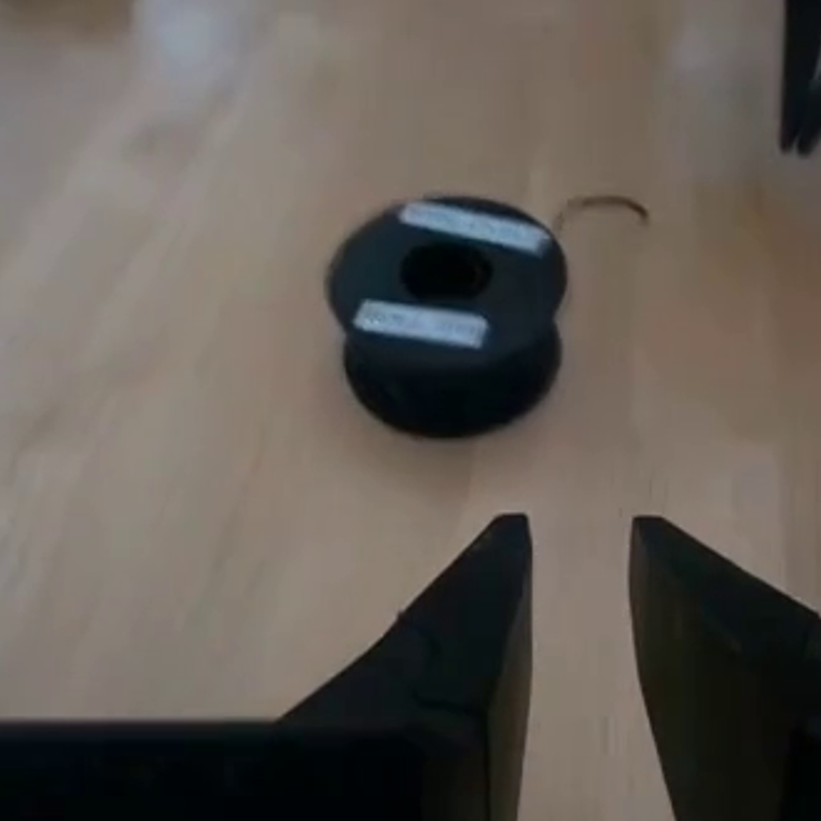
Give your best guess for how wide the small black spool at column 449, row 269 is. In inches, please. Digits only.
2.3
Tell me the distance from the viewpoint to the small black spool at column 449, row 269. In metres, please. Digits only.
0.233
